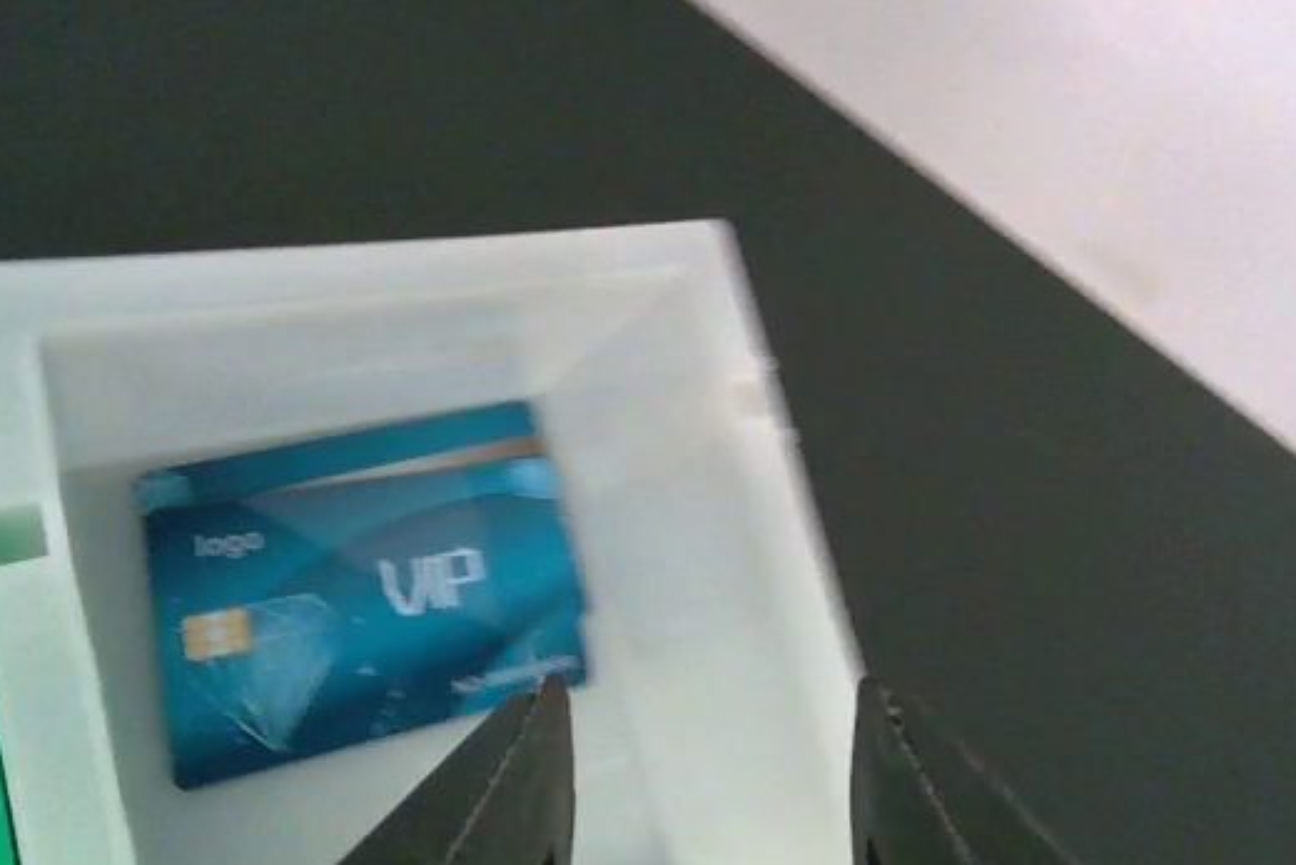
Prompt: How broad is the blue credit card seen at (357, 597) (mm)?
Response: 86 millimetres

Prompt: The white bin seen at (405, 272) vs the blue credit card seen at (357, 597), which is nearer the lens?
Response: The white bin

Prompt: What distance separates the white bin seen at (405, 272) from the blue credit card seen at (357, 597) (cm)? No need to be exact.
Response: 8 centimetres

